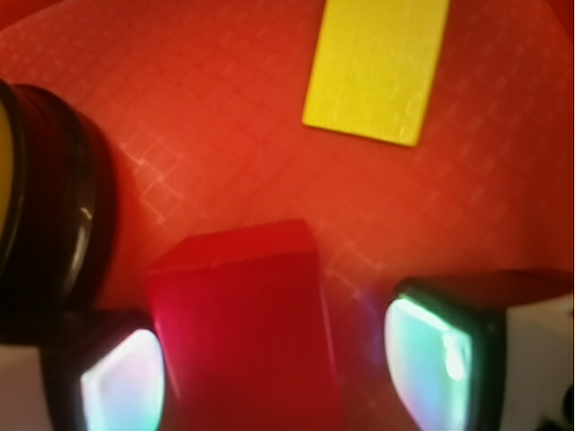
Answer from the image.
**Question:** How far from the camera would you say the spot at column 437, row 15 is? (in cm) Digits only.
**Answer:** 6.6

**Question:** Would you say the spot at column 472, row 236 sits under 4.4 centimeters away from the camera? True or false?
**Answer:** False.

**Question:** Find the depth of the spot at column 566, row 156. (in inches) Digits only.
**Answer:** 2.7

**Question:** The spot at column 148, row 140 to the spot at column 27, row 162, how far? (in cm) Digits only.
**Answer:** 3.1

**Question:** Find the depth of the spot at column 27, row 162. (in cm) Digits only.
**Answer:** 5.3

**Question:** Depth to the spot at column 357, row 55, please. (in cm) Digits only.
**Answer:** 7.0

